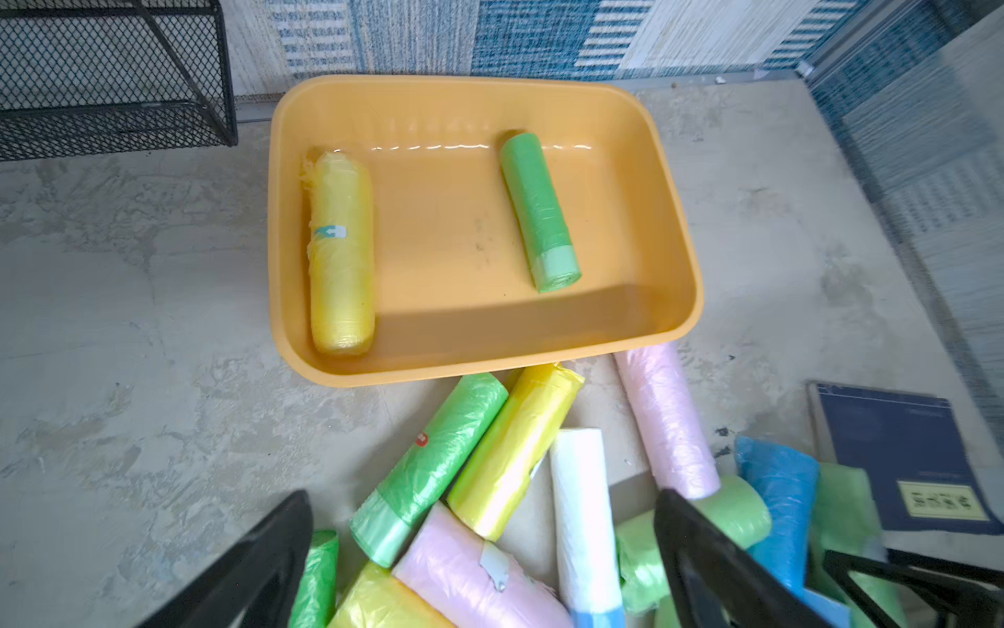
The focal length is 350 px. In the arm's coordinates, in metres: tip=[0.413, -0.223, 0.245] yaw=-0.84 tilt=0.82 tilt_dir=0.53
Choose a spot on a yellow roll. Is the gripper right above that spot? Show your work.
Yellow roll: pixel (489, 489)
Spot straight below the gripper: (436, 459)
Gap right in the picture ≈ 0.040 m
Gap up in the picture ≈ -0.020 m
Picture right, in the arm's axes = (cos(yaw), sin(yaw)) = (cos(-0.84), sin(-0.84)) = (0.667, -0.745)
Picture up, in the arm's axes = (-sin(yaw), cos(yaw)) = (0.745, 0.667)
Move = gap right · picture right + gap up · picture up = 0.040 · (0.667, -0.745) + (-0.020) · (0.745, 0.667) = (0.012, -0.043) m
Target = tip + move = (0.413, -0.223) + (0.012, -0.043) = (0.425, -0.266) m
Length of the move = √(0.012² + (-0.043)²) = 0.045 m
Lined up (within 0.02 m)? 0.045 ≥ 0.02, so no
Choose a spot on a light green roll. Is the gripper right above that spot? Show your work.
Light green roll: pixel (733, 508)
Spot straight below the gripper: (436, 459)
Gap right in the picture ≈ 0.243 m
Gap up in the picture ≈ -0.039 m
Picture right, in the arm's axes = (cos(yaw), sin(yaw)) = (cos(-0.84), sin(-0.84)) = (0.667, -0.745)
Picture up, in the arm's axes = (-sin(yaw), cos(yaw)) = (0.745, 0.667)
Move = gap right · picture right + gap up · picture up = 0.243 · (0.667, -0.745) + (-0.039) · (0.745, 0.667) = (0.133, -0.207) m
Target = tip + move = (0.413, -0.223) + (0.133, -0.207) = (0.546, -0.430) m
Length of the move = √(0.133² + (-0.207)²) = 0.246 m
Lined up (within 0.02 m)? 0.246 ≥ 0.02, so no
